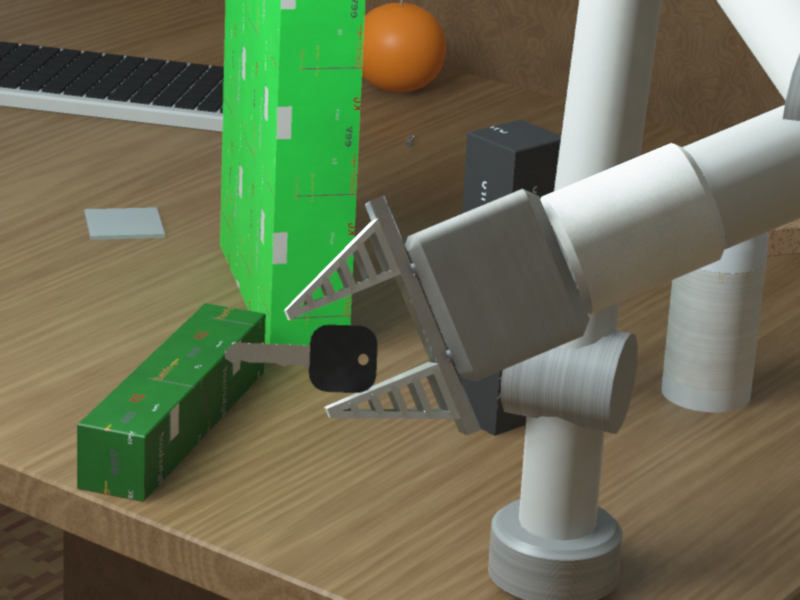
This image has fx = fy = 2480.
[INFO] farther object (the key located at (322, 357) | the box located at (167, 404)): The box
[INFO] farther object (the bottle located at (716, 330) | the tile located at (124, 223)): The tile
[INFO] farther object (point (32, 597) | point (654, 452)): Point (32, 597)
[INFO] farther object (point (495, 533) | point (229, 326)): Point (229, 326)
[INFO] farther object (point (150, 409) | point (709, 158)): Point (150, 409)
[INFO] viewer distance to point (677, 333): 1.56 metres
